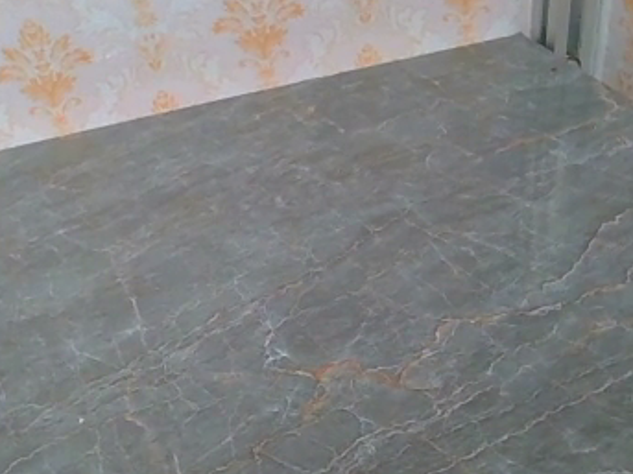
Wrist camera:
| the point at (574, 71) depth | 44 cm |
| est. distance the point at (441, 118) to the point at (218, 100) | 15 cm |
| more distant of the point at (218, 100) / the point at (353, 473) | The point at (218, 100) |
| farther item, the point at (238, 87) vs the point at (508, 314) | The point at (238, 87) |
